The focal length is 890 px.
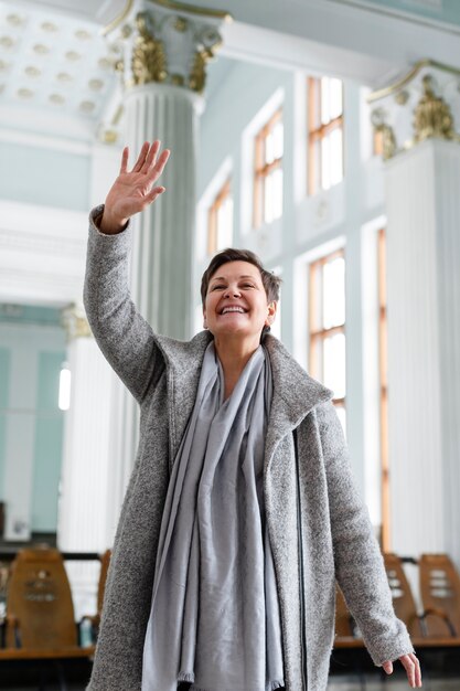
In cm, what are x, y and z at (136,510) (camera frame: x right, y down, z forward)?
(-22, 39, 211)

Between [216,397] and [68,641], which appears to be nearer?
[216,397]

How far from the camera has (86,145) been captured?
1495cm

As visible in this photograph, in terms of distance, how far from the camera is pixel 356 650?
6680mm

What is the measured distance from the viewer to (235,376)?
91.4 inches

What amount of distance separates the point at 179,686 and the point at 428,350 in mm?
7256

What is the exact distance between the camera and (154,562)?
2107 mm

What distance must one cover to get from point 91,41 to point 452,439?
7.90m

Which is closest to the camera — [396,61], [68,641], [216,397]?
[216,397]

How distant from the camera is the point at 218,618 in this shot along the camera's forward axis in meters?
1.98

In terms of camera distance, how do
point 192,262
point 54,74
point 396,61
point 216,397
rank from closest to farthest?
point 216,397 < point 192,262 < point 396,61 < point 54,74

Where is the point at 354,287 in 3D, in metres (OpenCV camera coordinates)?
(1.83, -0.85, 13.05)

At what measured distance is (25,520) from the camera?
75.7 ft

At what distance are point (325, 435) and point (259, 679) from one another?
2.05ft

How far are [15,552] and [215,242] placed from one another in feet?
41.4

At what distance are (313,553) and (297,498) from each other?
143 mm

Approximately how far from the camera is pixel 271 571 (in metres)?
2.06

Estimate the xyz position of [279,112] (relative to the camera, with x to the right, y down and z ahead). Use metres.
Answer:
(0.91, -4.27, 16.33)

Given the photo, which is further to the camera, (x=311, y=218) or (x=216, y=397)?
(x=311, y=218)

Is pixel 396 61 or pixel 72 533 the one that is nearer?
pixel 396 61

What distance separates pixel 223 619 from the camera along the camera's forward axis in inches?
78.1

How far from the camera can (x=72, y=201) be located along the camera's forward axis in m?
14.9

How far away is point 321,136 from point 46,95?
452 centimetres
